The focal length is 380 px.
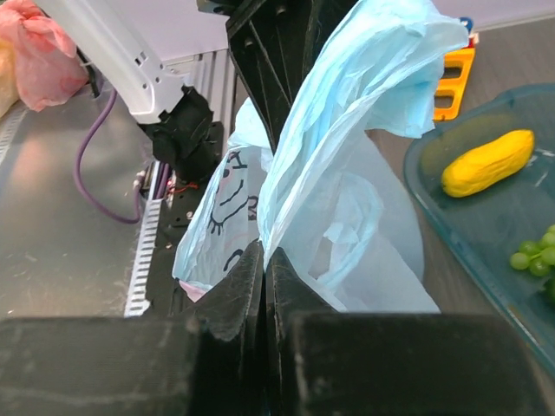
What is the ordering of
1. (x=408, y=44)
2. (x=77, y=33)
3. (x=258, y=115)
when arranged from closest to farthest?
1. (x=408, y=44)
2. (x=258, y=115)
3. (x=77, y=33)

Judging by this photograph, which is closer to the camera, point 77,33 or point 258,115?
point 258,115

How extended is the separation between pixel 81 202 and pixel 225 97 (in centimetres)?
30.8

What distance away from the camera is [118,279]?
0.52m

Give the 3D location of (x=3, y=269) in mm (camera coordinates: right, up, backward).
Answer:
(-426, -96, -570)

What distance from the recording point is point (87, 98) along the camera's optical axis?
77.1 cm

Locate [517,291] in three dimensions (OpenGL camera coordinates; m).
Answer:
(0.260, -0.091, -0.408)

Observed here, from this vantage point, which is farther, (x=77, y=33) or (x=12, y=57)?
(x=12, y=57)

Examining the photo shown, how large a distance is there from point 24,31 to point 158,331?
0.85 m

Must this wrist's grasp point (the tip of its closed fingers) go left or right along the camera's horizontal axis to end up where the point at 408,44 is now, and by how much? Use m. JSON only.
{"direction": "right", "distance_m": 0.045}

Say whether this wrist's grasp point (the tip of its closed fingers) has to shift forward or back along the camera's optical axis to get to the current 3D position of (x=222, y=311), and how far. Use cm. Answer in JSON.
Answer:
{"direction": "back", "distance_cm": 6.7}

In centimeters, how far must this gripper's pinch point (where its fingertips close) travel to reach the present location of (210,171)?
42.7

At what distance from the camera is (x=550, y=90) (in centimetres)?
44.1

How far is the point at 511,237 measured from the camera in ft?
1.45

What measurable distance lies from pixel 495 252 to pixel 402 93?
388 mm

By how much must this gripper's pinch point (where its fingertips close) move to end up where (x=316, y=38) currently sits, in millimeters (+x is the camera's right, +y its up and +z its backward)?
(22, 90, -12)

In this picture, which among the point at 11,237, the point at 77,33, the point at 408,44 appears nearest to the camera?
the point at 408,44

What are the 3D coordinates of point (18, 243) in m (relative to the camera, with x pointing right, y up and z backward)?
(-0.419, -0.058, -0.593)

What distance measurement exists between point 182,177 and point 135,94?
0.15 meters

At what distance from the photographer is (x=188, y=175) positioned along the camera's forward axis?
0.55 meters

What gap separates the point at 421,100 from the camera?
0.405 feet

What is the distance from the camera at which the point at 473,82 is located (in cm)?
58.0

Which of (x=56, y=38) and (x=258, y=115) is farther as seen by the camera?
(x=56, y=38)

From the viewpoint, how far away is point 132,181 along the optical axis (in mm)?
620

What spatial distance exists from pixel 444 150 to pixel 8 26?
0.77 meters

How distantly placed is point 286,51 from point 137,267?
42.6 centimetres

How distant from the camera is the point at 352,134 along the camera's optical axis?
126mm
